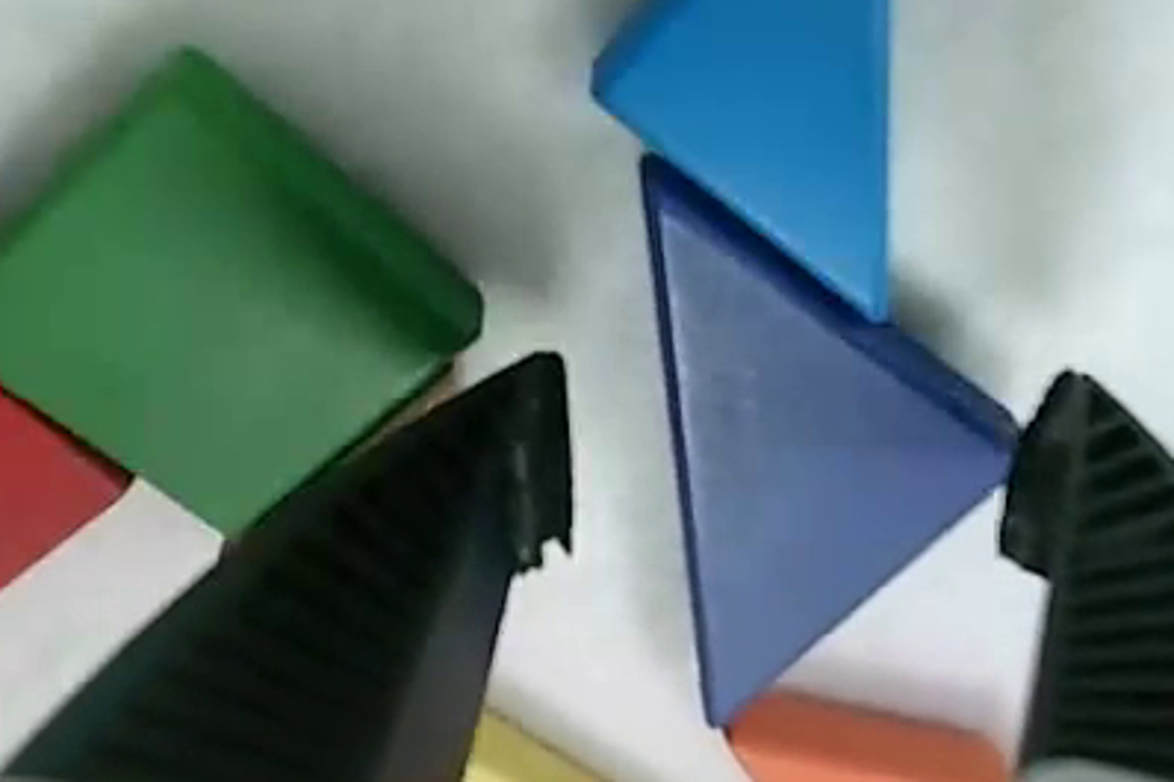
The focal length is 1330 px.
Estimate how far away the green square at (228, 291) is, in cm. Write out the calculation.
Real span ~ 3.5 cm
Edges: (98, 447), (335, 164)
Apparent span = sqrt((335 - 98)**2 + (447 - 164)**2) = 369 px
Depth = focal length * real span / apparent span = 1330 * 3.5 / 369 = 12.6 cm
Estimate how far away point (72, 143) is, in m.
0.118
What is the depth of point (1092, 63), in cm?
12.3
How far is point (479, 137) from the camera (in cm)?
12.1
